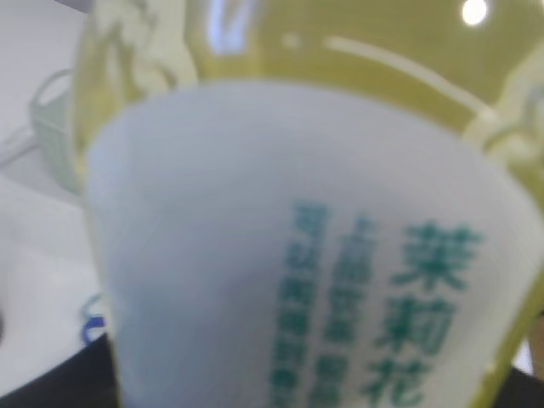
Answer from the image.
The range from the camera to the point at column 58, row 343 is 13.3in.
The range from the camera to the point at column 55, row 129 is 16.6in.
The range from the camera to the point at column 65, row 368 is 2.8in.
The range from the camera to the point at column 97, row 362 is 2.9in.
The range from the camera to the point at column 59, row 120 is 16.7in.
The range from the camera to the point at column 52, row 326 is 13.7in.
